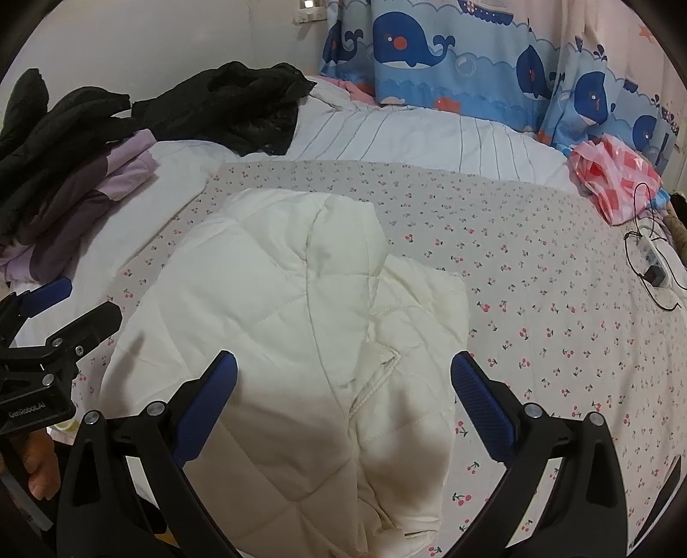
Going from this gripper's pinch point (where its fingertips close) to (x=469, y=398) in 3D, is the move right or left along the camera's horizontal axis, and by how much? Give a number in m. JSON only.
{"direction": "right", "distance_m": 0.050}

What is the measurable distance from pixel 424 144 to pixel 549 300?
0.52 metres

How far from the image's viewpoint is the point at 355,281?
18.7 cm

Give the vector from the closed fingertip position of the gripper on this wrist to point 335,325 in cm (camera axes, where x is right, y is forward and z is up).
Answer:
(-0.6, 4.2, 0.7)

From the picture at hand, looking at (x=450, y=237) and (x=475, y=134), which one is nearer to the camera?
(x=450, y=237)

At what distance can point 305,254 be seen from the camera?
199mm

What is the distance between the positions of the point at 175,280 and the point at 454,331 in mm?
242

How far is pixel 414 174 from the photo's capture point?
0.55m

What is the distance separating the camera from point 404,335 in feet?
0.68

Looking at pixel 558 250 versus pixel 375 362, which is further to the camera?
pixel 558 250

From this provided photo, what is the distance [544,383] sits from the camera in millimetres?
227

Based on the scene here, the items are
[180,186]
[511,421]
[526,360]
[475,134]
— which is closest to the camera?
[511,421]

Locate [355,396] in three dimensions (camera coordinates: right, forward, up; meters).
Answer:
(0.009, 0.165, -0.078)

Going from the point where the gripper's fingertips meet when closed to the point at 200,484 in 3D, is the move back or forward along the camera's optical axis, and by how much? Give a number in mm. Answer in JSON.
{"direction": "back", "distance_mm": 36}

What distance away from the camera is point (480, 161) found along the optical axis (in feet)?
1.87

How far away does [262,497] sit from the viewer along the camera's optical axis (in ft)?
0.33

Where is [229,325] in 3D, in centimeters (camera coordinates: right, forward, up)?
(-7.2, 15.7, -2.9)

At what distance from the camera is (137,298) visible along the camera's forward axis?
32.1 centimetres

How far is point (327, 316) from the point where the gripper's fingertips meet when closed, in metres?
0.05

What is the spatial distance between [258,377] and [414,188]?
1.610 feet

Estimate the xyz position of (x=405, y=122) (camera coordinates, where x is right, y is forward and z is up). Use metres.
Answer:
(0.192, 0.698, 0.484)

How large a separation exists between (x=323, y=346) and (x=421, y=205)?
0.39 metres

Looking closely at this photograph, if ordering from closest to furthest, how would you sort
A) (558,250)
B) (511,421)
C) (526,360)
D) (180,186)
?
(511,421) < (526,360) < (558,250) < (180,186)

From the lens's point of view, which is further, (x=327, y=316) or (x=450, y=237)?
(x=450, y=237)

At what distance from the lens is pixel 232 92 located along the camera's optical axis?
19.91 inches

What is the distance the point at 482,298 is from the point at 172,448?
35.2 centimetres

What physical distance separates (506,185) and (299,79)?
2.191ft
